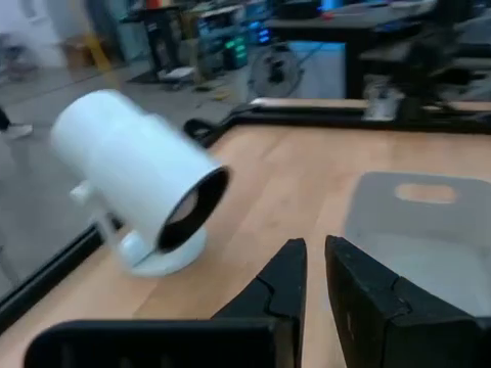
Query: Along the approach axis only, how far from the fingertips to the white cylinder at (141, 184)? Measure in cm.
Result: 18.2 cm
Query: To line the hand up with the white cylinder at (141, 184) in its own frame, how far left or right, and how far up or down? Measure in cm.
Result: left: 13.6 cm and down: 4.3 cm
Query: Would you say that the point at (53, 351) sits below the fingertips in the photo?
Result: yes
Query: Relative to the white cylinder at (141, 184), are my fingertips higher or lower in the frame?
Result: lower
